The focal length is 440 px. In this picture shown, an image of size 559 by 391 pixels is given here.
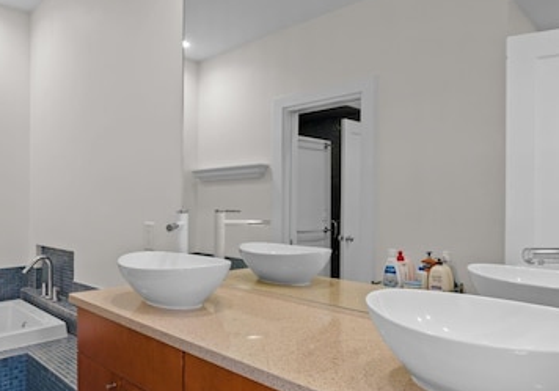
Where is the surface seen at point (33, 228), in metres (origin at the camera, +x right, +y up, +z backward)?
(-1.90, -0.26, -3.14)

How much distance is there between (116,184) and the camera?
2.33 meters

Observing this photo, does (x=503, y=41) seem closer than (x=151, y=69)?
Yes

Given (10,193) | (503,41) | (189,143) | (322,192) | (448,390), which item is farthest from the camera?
(10,193)

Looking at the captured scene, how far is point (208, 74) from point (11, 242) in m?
2.30

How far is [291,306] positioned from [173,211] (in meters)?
0.78

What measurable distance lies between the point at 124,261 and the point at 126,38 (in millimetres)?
1287

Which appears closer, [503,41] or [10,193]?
[503,41]

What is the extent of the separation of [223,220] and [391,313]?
3.28 feet

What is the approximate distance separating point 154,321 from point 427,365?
0.81 metres

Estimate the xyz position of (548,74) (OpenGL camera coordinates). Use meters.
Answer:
(0.63, 0.29, -1.15)

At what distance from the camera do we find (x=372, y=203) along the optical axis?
142 centimetres

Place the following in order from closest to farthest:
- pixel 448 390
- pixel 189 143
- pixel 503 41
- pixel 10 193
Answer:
pixel 448 390 → pixel 503 41 → pixel 189 143 → pixel 10 193

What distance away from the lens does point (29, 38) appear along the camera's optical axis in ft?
10.4

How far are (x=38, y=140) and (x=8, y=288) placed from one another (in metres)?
1.14

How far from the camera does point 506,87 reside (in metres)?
1.21

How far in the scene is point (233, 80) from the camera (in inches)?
70.8

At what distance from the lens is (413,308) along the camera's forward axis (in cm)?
105

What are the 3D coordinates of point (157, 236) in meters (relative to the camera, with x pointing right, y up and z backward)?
(-0.60, -0.20, -2.07)

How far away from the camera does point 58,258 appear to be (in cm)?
286

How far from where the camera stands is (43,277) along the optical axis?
300 cm

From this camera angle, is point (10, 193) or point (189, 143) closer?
point (189, 143)

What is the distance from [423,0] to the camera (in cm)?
133
